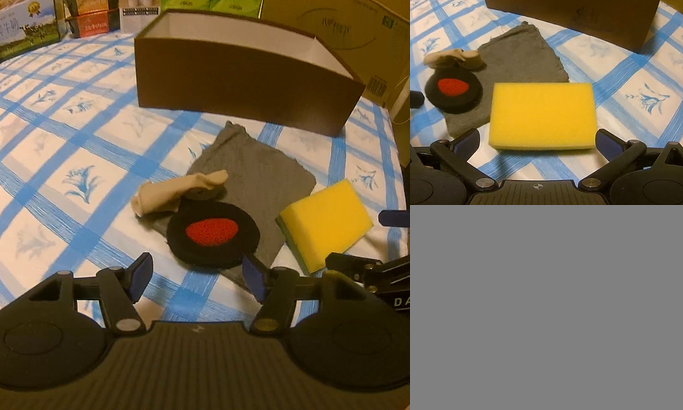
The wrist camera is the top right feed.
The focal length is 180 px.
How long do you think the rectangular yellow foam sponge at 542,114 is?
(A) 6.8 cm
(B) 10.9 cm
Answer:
B
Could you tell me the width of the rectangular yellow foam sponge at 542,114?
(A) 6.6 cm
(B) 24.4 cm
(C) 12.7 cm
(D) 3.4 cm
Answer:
A
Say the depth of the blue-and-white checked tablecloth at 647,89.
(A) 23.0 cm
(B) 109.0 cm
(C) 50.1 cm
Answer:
A
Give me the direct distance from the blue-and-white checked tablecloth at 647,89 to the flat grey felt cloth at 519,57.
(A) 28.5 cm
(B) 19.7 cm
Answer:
B
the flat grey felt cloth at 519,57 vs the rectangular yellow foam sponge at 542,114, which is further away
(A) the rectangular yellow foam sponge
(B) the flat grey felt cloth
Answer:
B
